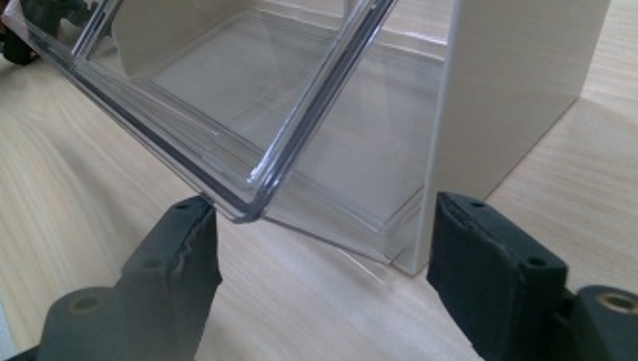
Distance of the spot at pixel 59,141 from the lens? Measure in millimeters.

About 293 millimeters.

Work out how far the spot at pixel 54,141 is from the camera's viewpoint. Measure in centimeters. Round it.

About 29 centimeters.

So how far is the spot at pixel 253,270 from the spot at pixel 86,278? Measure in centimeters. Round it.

About 9 centimeters.

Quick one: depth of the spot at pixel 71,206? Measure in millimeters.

About 239 millimeters.

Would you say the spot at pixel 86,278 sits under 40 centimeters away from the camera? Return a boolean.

True

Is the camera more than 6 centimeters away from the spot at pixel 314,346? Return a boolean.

True

